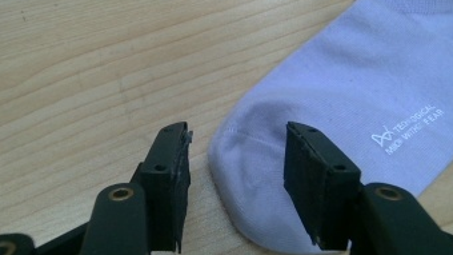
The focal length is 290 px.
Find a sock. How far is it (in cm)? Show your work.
Pixel: (383, 82)
Endpoints: (306, 44), (431, 181)
Size in pixels = √((431 - 306)² + (181 - 44)²) = 185 px
Real size ≈ 8.1 cm
Depth = focal length · real size / size in pixels = 290 · 8.1 / 185 = 12.7 cm
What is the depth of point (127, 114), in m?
0.137
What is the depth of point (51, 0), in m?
0.168
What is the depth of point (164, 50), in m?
0.153
